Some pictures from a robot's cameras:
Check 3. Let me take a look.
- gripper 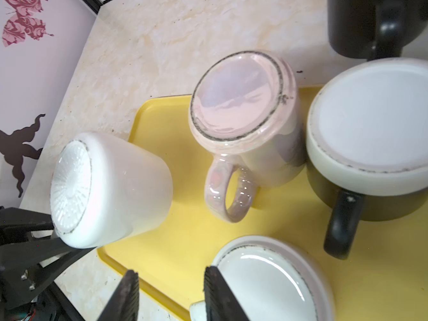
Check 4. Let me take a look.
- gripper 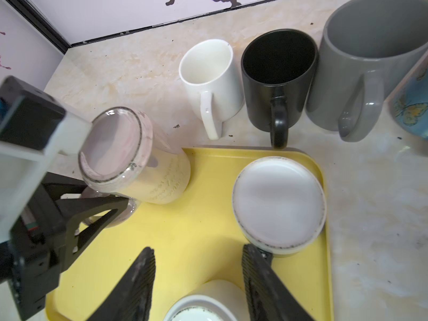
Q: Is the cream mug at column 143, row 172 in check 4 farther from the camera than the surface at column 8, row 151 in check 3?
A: No
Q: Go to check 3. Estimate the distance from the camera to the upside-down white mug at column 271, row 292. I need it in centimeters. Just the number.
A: 15.5
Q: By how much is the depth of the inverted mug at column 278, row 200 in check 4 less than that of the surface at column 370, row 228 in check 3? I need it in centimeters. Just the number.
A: 6.8
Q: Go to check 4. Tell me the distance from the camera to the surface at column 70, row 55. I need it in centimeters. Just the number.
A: 55.9
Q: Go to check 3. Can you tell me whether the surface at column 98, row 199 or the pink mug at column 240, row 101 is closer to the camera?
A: surface at column 98, row 199
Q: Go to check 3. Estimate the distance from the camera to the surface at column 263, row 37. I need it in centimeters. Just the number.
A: 32.5
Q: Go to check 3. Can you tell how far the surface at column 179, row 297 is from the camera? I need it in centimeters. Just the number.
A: 25.9
